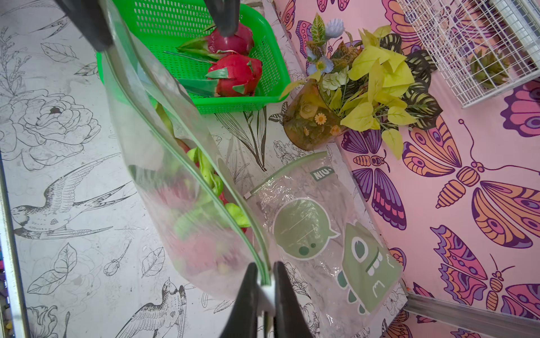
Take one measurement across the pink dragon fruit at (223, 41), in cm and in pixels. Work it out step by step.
Physical span ≈ 18.6 cm
Opposite edges: (177, 48), (252, 37)
Apparent span = √((252 − 177)² + (48 − 37)²) = 76 px
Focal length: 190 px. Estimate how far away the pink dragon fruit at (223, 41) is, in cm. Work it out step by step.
Depth = focal length × physical span / apparent span = 190 × 18.6 / 76 = 46.5 cm
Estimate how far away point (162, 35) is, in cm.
45.9
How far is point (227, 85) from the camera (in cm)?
41.8
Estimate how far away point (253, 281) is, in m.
0.08
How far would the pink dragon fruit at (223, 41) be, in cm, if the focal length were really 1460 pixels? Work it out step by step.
Depth = focal length × physical span / apparent span = 1460 × 18.6 / 76 = 357.3 cm
